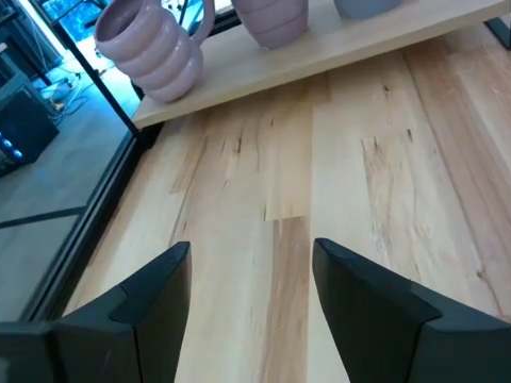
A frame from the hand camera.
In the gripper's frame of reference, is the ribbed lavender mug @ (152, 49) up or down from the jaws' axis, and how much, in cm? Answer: 7.6 centimeters up
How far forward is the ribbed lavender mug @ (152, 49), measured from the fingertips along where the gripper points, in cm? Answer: about 29.4 centimeters
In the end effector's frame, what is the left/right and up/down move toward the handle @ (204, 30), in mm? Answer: 27 millimeters left / 99 millimeters up
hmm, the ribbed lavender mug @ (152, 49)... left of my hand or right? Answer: left
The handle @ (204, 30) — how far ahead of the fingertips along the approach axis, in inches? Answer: about 13.4 inches
